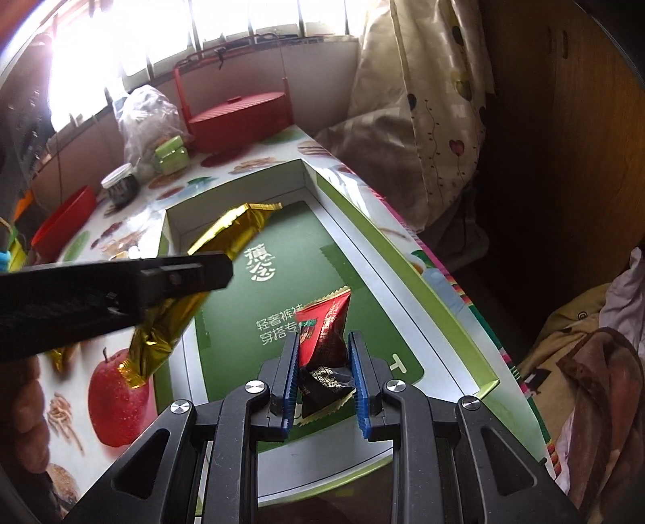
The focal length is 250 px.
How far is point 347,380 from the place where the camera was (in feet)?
0.31

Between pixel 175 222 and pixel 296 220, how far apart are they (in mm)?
124

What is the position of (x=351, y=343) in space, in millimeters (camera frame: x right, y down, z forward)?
(14, 31, 107)

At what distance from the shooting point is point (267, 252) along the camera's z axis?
19.5 cm

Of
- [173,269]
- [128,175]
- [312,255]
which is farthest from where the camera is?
[128,175]

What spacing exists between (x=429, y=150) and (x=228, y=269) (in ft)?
1.76

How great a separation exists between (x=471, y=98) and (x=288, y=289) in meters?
0.57

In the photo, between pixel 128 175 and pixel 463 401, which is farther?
pixel 128 175

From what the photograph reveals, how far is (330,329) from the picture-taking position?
10.8 cm

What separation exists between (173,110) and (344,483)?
601 millimetres

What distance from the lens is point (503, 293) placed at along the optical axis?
0.73 metres

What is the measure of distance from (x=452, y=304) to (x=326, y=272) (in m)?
0.09

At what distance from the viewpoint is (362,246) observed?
180 mm

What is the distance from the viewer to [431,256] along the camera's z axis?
178mm

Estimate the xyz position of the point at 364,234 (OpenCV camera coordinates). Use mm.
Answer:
(29, -27, 164)

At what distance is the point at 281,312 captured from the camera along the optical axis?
15.7 centimetres

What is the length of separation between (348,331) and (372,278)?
42mm

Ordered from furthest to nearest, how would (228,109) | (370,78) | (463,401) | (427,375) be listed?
1. (370,78)
2. (228,109)
3. (427,375)
4. (463,401)

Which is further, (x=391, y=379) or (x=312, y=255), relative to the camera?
(x=312, y=255)

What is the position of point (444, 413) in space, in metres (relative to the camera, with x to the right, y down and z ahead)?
(0.040, 0.045, 0.064)

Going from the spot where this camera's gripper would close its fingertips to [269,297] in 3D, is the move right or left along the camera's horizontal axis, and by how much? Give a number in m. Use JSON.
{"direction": "left", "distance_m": 0.037}

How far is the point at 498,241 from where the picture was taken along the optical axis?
0.69 meters

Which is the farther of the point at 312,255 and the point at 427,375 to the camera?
the point at 312,255

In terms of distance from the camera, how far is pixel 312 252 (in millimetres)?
188

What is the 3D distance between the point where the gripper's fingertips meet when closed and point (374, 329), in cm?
3.2

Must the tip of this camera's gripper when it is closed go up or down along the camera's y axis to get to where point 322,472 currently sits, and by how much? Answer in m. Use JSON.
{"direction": "down", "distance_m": 0.060}

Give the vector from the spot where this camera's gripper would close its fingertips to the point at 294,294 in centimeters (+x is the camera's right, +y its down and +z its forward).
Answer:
(-1.9, -2.3, 3.6)
